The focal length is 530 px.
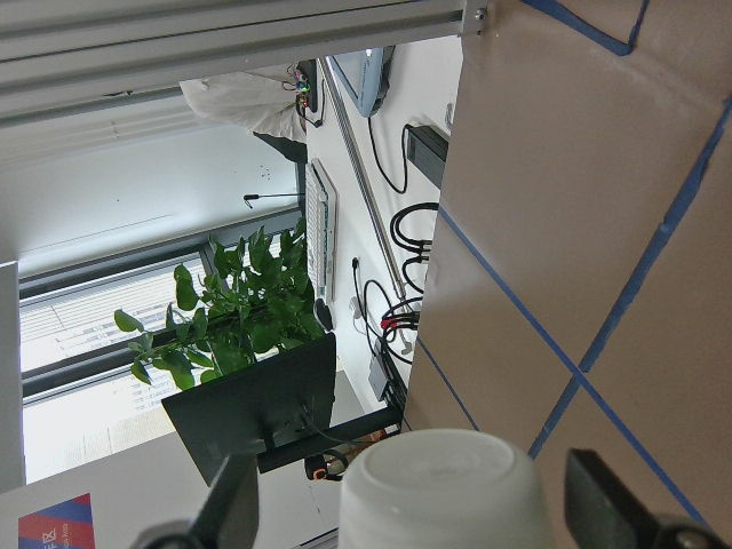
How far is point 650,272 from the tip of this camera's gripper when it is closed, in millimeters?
267

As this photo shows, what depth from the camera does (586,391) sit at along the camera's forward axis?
1.483 feet

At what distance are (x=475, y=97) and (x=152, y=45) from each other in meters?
0.270

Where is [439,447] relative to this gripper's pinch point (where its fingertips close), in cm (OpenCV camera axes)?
(1.0, -0.5, 0.1)

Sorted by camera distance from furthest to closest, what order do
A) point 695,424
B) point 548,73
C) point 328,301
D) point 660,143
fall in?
point 328,301
point 548,73
point 695,424
point 660,143

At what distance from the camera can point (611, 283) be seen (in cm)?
38.8

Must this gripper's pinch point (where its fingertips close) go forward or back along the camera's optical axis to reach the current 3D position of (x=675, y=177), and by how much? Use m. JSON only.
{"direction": "forward", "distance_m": 0.155}

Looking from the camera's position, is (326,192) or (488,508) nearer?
(488,508)

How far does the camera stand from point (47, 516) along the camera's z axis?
2354mm

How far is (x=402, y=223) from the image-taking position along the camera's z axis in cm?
86.6

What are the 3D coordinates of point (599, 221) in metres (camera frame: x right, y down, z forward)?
(0.165, -0.038, 0.380)

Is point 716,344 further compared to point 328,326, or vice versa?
point 328,326

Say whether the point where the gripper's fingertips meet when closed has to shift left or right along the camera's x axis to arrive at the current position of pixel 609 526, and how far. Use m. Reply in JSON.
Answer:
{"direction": "right", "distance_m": 0.042}

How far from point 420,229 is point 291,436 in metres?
0.631

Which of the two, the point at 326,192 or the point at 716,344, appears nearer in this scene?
the point at 716,344

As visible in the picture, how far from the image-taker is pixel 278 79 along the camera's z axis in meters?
1.511

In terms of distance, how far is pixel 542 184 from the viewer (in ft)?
1.395

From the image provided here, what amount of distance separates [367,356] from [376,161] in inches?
22.67

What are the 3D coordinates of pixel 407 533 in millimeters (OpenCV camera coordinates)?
(10, 65, 133)

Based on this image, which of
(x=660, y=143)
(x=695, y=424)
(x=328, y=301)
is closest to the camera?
(x=660, y=143)

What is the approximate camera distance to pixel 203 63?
1.148 ft

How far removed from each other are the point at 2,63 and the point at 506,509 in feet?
1.133

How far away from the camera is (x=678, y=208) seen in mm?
319

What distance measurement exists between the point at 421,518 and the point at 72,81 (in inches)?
12.87

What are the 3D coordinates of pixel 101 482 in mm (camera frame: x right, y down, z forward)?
(-1241, 965, 2464)

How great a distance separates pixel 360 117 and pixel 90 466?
2.380 meters

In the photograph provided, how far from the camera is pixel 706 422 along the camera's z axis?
345 mm
